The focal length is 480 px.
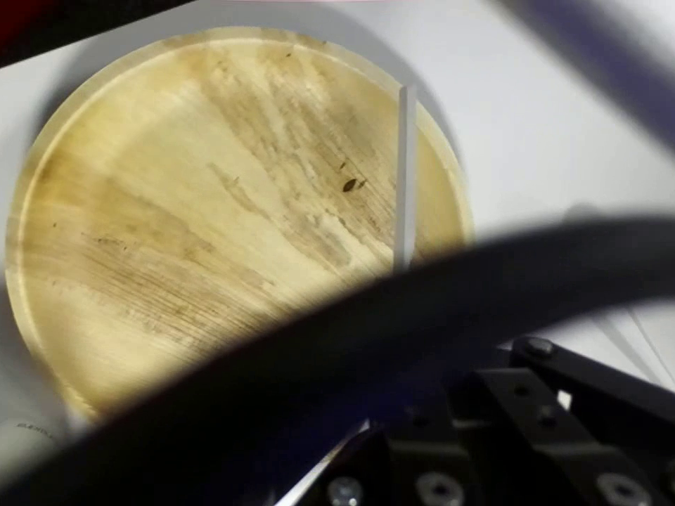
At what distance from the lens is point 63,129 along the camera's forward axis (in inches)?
8.79

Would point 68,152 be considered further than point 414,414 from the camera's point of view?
Yes

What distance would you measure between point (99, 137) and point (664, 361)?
0.40 m

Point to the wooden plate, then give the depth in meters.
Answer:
(164,197), 0.263 meters

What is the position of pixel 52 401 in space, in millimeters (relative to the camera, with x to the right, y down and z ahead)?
(-174, 91, 283)

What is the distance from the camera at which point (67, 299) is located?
0.26 metres

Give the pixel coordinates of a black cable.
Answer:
[354, 352]

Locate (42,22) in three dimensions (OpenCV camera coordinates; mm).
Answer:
(-156, -122, 244)

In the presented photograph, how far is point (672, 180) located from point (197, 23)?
311 mm

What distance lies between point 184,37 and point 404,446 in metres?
0.22

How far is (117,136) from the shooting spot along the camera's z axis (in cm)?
24.5

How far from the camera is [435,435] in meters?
0.09

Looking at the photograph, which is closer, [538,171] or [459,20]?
[459,20]

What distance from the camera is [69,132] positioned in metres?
0.23

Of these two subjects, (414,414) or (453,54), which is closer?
(414,414)

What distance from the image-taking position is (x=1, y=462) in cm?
23.9

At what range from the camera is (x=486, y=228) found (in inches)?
12.32

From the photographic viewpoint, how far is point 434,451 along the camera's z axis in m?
0.08

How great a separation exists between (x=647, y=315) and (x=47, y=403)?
399mm
